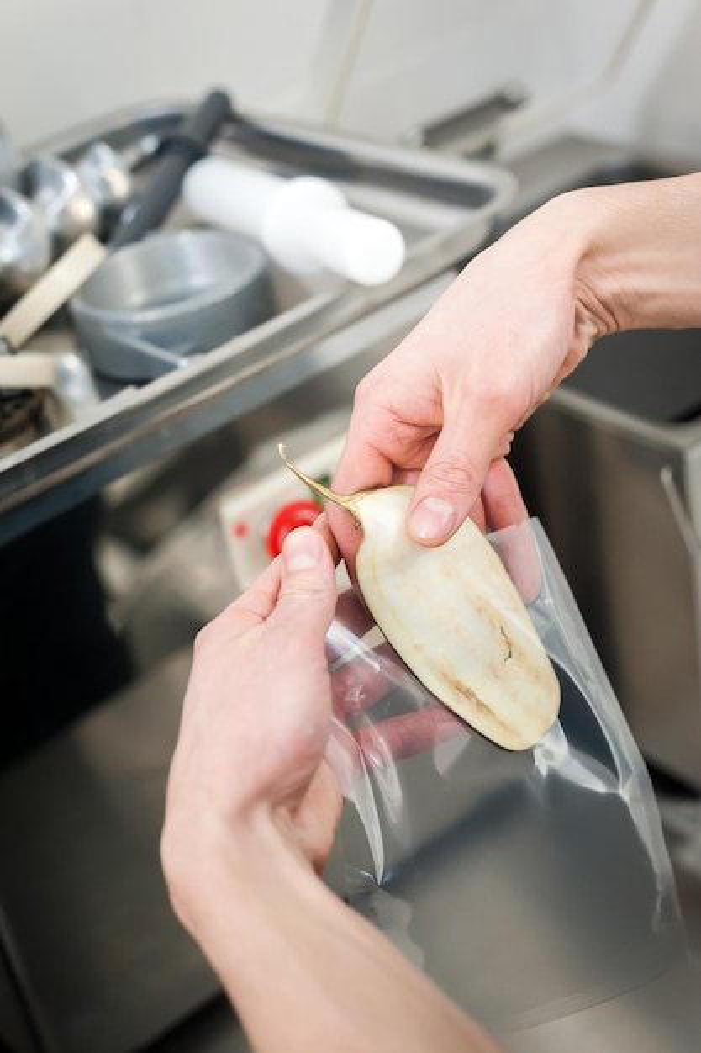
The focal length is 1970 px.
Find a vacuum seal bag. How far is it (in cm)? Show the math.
Pixel: (505, 823)
Opposite edges: (348, 591), (580, 1005)
Apparent span = sqrt((580 - 348)^2 + (1005 - 591)^2) = 475 px
True span ≈ 23.4 cm
Distance from the camera = focal length * true span / apparent span = 1970 * 23.4 / 475 = 97.0 cm
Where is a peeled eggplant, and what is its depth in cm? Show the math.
Pixel: (451, 618)
Opposite edges: (283, 446), (542, 735)
Apparent span = sqrt((542 - 283)^2 + (735 - 446)^2) = 388 px
True span ≈ 18.2 cm
Distance from the camera = focal length * true span / apparent span = 1970 * 18.2 / 388 = 92.4 cm
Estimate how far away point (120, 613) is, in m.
1.08
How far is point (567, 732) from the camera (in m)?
0.97
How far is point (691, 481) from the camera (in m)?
1.22
